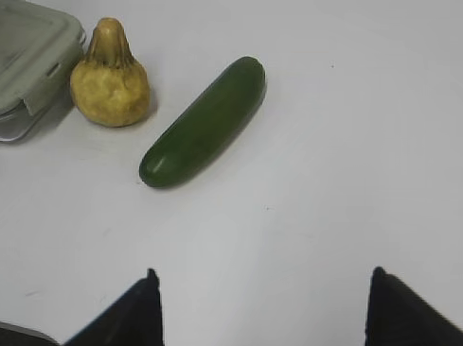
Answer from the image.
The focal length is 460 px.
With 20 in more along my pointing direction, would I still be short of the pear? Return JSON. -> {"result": false}
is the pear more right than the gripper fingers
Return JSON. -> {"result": false}
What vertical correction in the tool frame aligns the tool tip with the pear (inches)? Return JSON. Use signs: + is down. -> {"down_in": -0.5}
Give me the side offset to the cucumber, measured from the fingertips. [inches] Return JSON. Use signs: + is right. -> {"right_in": -1.9}
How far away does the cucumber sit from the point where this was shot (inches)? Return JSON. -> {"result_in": 16.0}
